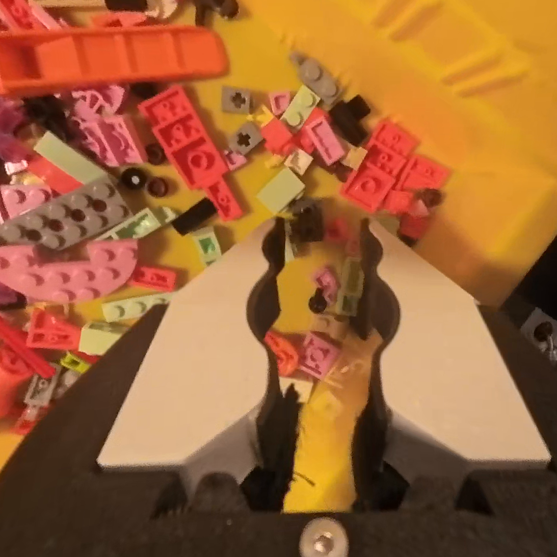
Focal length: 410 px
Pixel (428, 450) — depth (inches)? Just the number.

2.6

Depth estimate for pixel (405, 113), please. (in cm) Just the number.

13.5

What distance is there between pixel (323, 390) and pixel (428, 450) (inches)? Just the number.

4.6

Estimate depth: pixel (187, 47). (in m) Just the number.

0.137

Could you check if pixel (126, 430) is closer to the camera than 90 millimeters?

yes

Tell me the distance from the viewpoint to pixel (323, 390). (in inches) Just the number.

7.0

